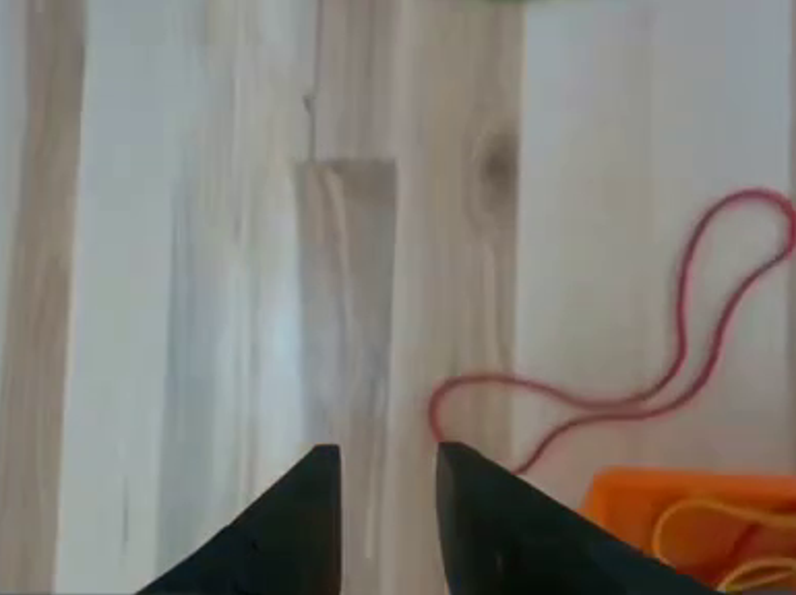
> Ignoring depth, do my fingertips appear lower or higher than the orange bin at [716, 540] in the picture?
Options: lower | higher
higher
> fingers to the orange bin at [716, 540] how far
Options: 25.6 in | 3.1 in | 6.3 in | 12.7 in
6.3 in
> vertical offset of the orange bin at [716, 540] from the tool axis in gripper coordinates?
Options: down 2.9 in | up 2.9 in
down 2.9 in
